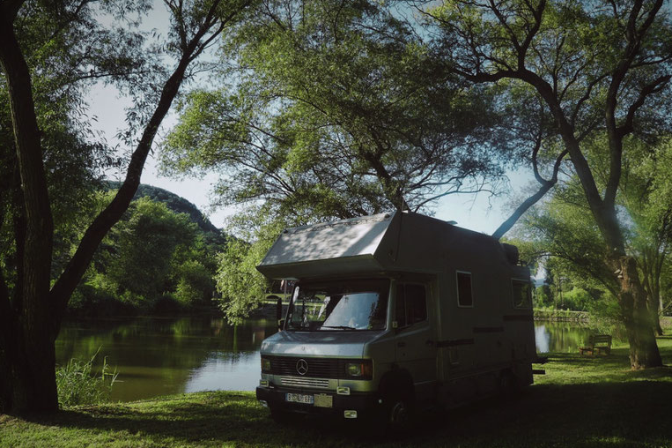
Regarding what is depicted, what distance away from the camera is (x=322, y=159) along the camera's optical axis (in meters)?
16.9

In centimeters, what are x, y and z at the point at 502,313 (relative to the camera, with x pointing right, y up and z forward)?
(356, -191, 1021)

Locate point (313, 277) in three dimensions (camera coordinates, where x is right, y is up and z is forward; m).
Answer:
(-0.38, -0.92, 8.24)

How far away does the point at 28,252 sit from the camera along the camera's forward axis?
29.8 feet

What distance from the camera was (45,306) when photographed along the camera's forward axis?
9145 millimetres

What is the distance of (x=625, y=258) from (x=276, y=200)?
12.1 m

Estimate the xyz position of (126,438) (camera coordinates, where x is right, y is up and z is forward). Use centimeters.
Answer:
(-320, -327, 731)

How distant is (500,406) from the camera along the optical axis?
9677 mm

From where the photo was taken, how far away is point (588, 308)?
2604 centimetres

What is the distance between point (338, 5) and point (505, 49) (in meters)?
6.82

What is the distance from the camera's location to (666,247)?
78.7ft

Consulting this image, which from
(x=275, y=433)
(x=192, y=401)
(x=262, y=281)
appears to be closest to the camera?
(x=275, y=433)

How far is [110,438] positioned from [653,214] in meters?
20.8

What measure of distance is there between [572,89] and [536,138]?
7.70ft

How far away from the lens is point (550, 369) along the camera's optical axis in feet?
53.5

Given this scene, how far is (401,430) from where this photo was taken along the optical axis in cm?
699

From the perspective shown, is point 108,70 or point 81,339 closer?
point 108,70

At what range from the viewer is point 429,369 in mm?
7812

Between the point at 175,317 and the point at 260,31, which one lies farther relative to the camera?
the point at 175,317

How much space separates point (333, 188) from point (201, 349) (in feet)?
51.3

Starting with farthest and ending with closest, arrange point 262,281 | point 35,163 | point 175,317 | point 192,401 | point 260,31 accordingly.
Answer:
point 175,317 > point 262,281 > point 260,31 > point 192,401 > point 35,163

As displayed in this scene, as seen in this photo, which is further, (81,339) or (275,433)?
(81,339)

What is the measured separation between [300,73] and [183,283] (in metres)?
61.4
